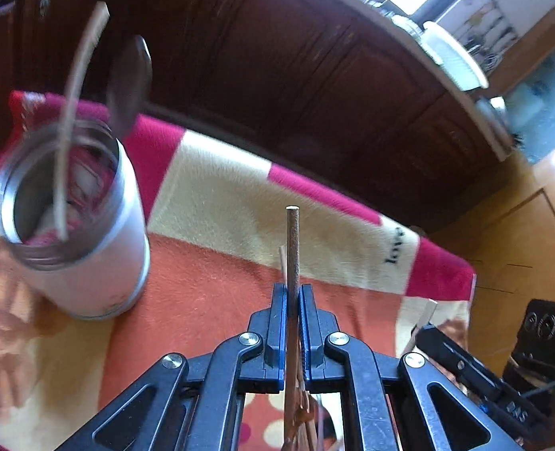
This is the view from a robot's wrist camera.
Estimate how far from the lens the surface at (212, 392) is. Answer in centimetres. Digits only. 5.7
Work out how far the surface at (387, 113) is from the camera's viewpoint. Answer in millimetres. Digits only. 775
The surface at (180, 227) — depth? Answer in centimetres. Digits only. 22.0
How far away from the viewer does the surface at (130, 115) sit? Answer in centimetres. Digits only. 8.9
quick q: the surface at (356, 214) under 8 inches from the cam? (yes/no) No
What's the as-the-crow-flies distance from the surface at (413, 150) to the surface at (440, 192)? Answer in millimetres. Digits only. 313
